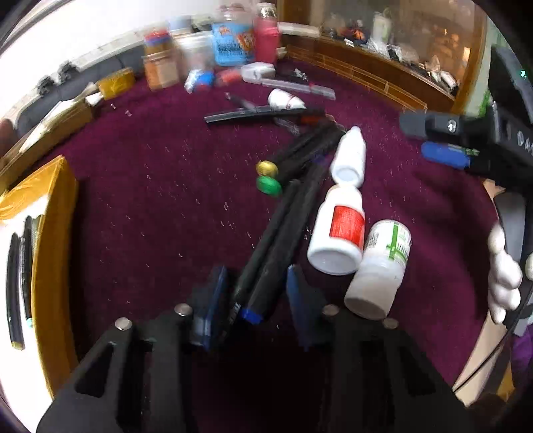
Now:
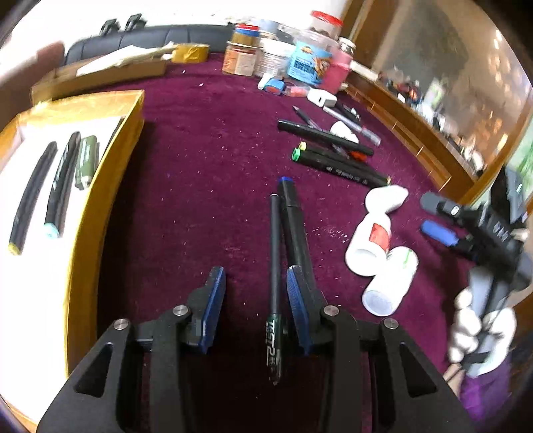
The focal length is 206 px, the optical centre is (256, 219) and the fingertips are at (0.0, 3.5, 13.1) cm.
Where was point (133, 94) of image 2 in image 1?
[55, 163]
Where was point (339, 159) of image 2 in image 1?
[282, 134]
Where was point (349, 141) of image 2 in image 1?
[293, 108]
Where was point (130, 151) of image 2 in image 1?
[69, 218]
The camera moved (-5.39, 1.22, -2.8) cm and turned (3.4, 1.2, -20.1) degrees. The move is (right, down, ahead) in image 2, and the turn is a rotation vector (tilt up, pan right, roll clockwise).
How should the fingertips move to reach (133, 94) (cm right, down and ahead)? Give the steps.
Same point in image 1: (55, 163)
Lens distortion: too large to triangulate
Depth by eye ≈ 17.3 cm
Right of the camera ≈ -14.1 cm
Down from the camera ≈ -14.3 cm
From the fingertips = (right, down, depth) - fingertips = (-14.1, -14.3, 17.3) - (0.0, 3.5, 13.1) = (-14.1, -17.8, 4.2) cm
If I closed now, would that point be between the fingertips? no
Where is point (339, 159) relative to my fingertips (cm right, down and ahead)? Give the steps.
Same point in image 1: (282, 134)
Lens distortion: too large to triangulate
Depth by eye ≈ 24.0 cm
Right of the camera ≈ 10.6 cm
Down from the camera ≈ -7.7 cm
From the fingertips = (right, down, depth) - fingertips = (10.6, -7.7, 24.0) - (0.0, 3.5, 13.1) = (10.6, -11.2, 10.9) cm
If I closed now, would that point be between the fingertips? no
